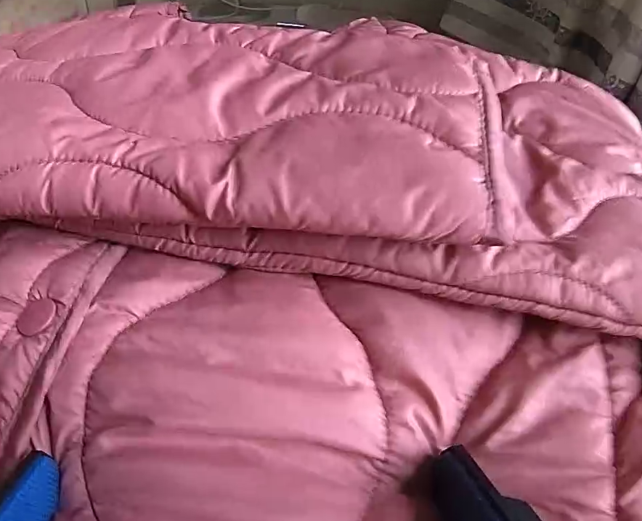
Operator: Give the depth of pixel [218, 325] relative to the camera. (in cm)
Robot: Approximately 11.8 centimeters.
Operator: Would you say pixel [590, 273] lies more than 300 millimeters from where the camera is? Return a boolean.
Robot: False
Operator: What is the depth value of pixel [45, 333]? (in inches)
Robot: Approximately 4.3 inches.
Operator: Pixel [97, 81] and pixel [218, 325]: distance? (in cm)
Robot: Approximately 10.7 centimeters.
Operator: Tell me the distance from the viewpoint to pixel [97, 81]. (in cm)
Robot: Approximately 14.5 centimeters.
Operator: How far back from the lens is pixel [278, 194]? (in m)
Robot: Approximately 0.117 meters.
